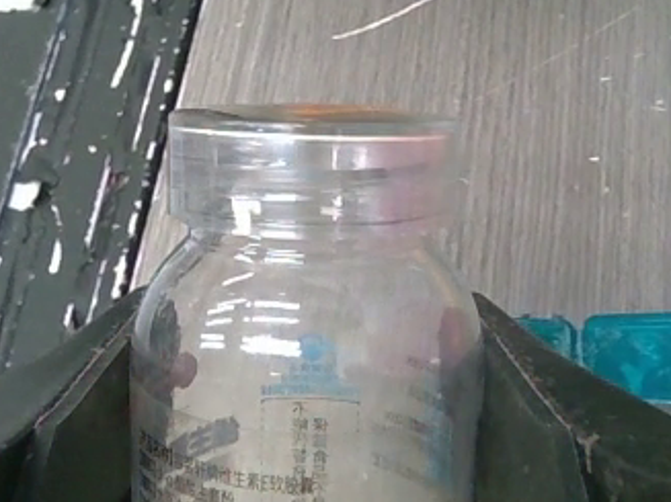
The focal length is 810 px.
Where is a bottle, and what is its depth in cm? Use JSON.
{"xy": [304, 365], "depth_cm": 9.4}
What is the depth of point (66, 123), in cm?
34.9
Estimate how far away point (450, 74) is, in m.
0.328
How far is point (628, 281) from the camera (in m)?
0.289
